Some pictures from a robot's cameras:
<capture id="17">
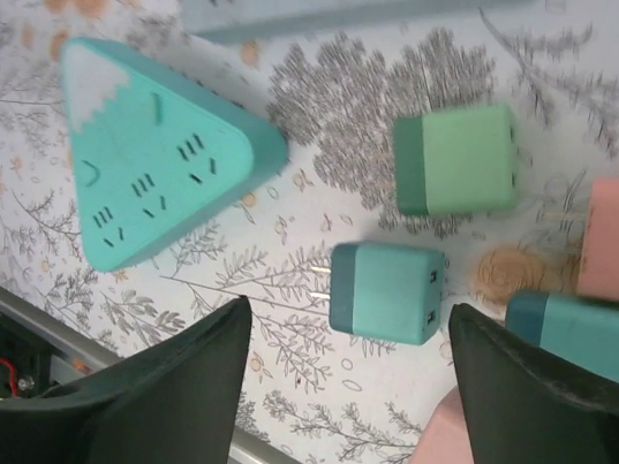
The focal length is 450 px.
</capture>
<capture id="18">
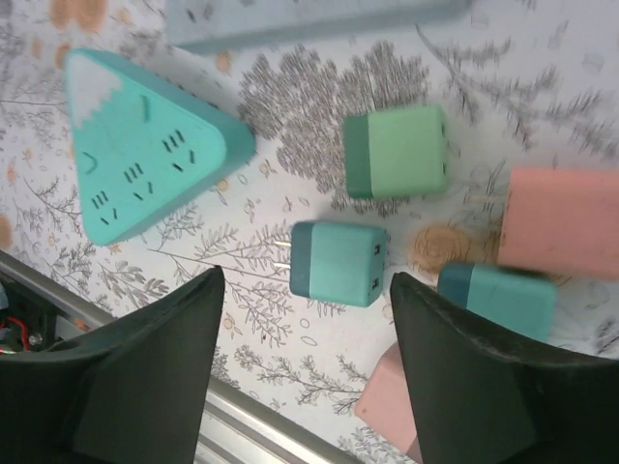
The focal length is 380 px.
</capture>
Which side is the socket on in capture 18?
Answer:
left
